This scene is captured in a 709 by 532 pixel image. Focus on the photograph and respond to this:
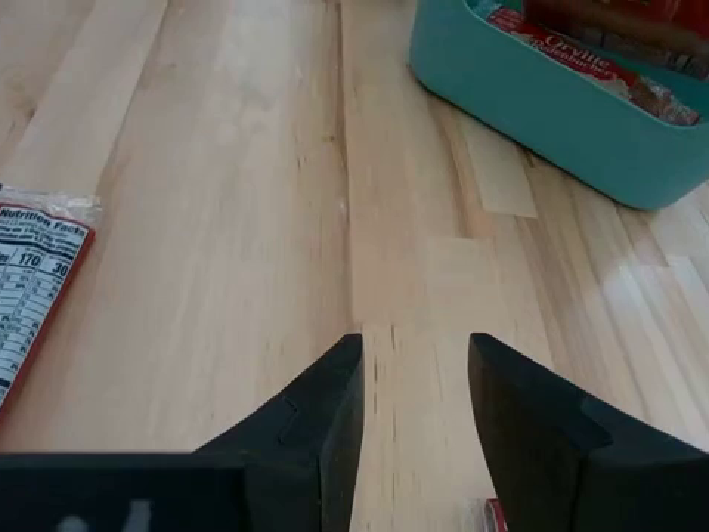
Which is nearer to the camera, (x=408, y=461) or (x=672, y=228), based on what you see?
(x=408, y=461)

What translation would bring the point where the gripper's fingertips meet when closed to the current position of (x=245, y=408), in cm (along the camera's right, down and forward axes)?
(-6.3, 4.3, 10.2)

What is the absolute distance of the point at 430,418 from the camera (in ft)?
0.74

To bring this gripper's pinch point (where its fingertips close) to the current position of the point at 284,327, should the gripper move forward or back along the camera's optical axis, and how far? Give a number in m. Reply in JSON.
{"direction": "forward", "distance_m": 0.129}

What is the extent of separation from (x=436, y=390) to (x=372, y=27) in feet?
1.10

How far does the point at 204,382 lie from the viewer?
0.701ft

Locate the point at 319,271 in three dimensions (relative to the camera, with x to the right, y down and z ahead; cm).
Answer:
(-1.9, 0.3, 26.1)

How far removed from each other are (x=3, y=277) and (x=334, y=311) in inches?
5.76

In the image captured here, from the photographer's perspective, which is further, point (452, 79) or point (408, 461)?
point (452, 79)

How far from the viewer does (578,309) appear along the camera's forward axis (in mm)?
283

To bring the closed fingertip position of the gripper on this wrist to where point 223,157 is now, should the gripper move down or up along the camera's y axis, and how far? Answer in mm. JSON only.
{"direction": "up", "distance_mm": 85}

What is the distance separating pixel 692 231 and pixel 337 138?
10.99 inches

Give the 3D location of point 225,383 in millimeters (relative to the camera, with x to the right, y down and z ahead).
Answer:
(-57, 52, 215)

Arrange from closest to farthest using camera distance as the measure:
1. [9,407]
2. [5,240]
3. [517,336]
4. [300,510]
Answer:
[300,510] < [9,407] < [5,240] < [517,336]

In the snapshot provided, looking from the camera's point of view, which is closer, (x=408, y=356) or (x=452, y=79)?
(x=408, y=356)

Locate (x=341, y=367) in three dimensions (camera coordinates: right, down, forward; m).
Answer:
(-0.002, 0.018, 0.085)

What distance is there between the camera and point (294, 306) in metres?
0.24

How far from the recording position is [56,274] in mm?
220

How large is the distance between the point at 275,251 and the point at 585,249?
20.7 centimetres

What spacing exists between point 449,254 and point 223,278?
131 millimetres

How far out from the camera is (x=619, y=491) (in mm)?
51

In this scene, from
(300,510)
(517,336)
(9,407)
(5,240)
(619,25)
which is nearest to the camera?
(300,510)

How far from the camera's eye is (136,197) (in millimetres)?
265

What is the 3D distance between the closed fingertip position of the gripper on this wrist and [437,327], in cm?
15.1

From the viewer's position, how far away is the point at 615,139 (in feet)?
1.03

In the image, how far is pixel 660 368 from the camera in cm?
27.0

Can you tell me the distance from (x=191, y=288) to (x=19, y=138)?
0.452ft
